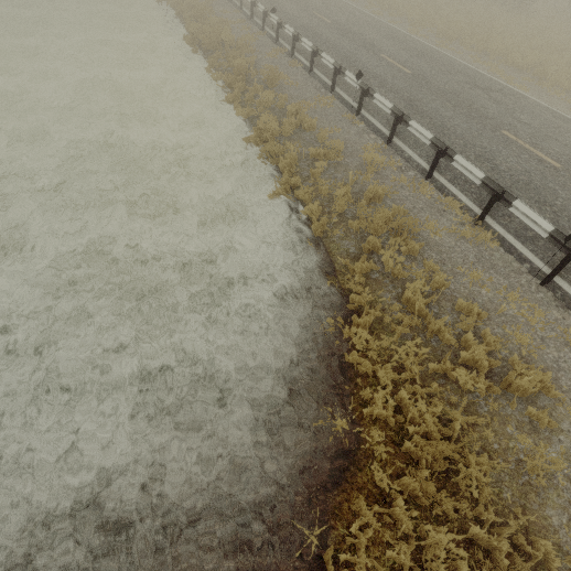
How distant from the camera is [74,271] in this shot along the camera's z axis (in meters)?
7.46

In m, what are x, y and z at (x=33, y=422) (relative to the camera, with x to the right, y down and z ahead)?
(-3.95, 2.15, 5.32)

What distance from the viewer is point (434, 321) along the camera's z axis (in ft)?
21.4

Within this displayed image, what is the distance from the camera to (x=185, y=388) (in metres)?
5.89

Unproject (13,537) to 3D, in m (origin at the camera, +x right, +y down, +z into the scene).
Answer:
(-3.51, 3.25, 4.37)

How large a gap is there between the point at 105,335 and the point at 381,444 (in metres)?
5.16

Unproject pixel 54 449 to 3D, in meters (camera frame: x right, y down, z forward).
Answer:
(-3.47, 2.45, 5.10)

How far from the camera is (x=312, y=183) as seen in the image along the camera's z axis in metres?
9.59

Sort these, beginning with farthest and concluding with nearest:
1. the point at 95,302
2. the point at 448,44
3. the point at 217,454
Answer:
the point at 448,44 > the point at 95,302 > the point at 217,454

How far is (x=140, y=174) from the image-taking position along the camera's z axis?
1014cm

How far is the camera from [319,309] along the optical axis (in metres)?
7.11

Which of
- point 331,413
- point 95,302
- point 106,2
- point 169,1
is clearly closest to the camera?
point 331,413

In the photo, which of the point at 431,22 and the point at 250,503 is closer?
the point at 250,503

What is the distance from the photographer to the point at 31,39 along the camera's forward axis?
55.7 feet

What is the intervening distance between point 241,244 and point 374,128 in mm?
6614

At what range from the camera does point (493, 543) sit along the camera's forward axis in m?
4.54

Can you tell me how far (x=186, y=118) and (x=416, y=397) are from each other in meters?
12.0

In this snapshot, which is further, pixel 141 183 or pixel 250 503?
pixel 141 183

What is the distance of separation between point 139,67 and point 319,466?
1763 cm

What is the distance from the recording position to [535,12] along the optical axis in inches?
959

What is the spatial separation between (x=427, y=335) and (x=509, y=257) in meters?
3.36

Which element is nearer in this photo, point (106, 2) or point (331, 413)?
point (331, 413)

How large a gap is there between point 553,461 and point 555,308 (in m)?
3.25
